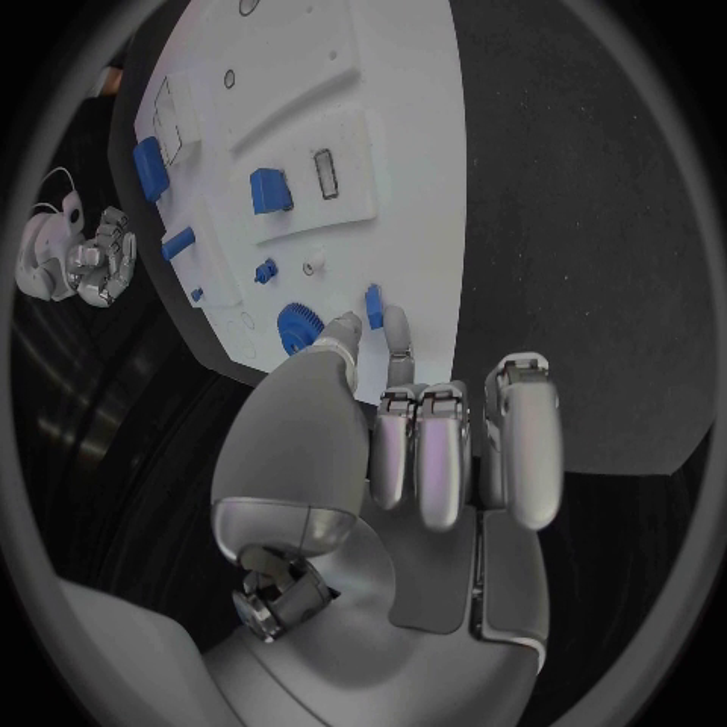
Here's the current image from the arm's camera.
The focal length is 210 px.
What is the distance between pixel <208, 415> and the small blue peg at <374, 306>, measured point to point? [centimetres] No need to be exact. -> approximately 110 cm
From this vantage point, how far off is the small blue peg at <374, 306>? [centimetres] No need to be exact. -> approximately 13 cm
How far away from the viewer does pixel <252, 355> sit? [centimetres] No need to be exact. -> approximately 28 cm
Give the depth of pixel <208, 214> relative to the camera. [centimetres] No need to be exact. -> approximately 15 cm
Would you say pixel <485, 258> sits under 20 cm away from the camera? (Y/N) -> Y
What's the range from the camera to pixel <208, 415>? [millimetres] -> approximately 842 mm
